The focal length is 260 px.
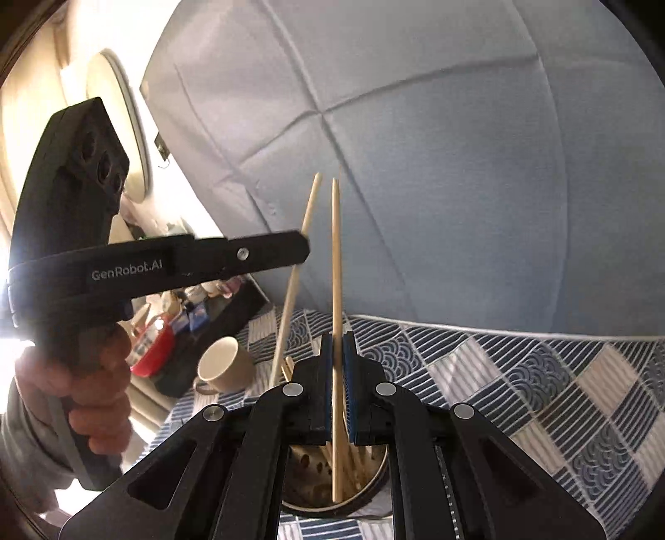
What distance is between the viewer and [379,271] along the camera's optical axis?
1.082ft

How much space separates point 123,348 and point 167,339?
47.8 centimetres

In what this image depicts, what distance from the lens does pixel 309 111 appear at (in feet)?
0.707

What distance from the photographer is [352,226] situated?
29.8 cm

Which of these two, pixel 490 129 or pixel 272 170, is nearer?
pixel 490 129

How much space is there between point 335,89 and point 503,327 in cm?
33.2

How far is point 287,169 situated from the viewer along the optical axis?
0.287 metres

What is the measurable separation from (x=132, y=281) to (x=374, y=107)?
213 mm

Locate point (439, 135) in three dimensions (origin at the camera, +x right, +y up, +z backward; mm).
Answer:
(87, 114, -172)

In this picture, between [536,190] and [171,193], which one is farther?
[171,193]

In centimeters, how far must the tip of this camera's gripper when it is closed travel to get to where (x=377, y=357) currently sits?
25.0

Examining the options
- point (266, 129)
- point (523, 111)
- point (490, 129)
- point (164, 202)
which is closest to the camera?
point (523, 111)

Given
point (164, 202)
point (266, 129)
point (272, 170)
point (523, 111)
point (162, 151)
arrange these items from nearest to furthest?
point (523, 111)
point (266, 129)
point (272, 170)
point (162, 151)
point (164, 202)

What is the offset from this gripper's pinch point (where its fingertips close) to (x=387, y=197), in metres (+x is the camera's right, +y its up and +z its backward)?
(0.055, 0.115, -0.115)

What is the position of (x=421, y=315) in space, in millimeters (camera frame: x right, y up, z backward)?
(127, -55, -346)

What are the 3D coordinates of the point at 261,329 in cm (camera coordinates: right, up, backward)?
(-15.4, -11.7, -53.7)

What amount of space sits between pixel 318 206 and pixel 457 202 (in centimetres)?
16.5

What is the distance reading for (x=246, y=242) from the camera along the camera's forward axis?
4.59 inches

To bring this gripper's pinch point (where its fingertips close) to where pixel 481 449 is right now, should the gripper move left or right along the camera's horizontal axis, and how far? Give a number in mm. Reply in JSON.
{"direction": "right", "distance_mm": 39}

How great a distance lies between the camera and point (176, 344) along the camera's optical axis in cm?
50.1

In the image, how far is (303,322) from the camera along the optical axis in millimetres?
487

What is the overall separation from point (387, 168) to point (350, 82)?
0.088 metres

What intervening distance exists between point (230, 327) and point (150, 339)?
0.207m

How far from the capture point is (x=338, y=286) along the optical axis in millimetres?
141

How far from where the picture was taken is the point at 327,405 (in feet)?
0.251

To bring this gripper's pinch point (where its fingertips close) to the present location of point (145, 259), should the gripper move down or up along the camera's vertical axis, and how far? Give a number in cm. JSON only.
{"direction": "up", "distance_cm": 4.2}
